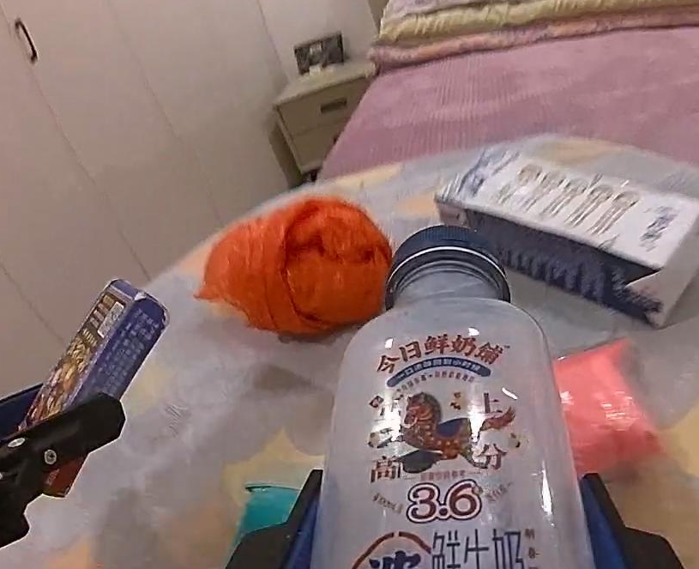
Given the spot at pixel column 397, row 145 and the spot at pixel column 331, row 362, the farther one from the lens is the spot at pixel column 397, row 145.
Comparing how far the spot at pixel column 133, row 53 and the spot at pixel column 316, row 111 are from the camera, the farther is the spot at pixel column 316, row 111.
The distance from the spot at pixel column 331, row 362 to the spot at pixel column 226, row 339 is 9 cm.
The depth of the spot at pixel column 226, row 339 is 33 cm.
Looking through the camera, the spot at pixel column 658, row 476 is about 16 cm away.
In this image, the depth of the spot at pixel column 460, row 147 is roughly 88 cm.
